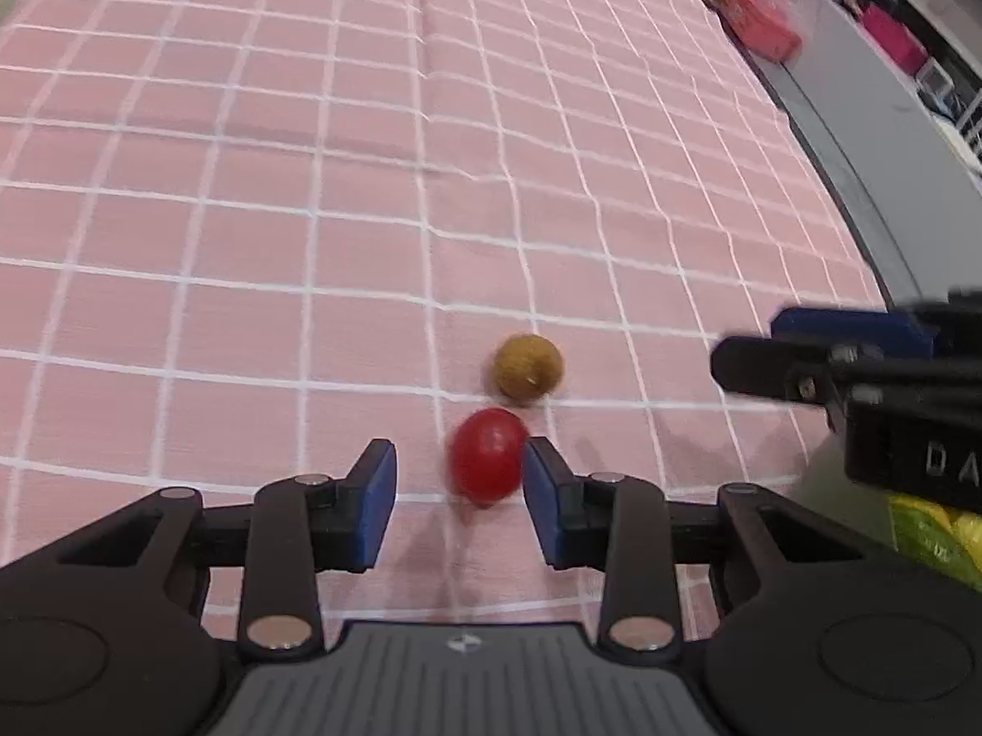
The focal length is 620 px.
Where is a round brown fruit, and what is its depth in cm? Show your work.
Pixel: (527, 368)
Edge pixels: (501, 393), (552, 342)
Size in pixels = sqrt((552 - 501)**2 + (393 - 342)**2) = 72 px
Physical size ~ 2.6 cm
Depth = focal length * physical size / size in pixels = 620 * 2.6 / 72 = 22.4 cm
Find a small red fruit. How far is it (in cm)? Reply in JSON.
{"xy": [483, 456], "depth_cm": 19.0}
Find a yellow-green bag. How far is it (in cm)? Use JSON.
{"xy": [948, 536], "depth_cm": 14.5}
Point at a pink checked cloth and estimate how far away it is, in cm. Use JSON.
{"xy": [293, 126], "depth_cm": 26.9}
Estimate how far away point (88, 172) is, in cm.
21.7
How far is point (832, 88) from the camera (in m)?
1.622
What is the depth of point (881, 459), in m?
0.101
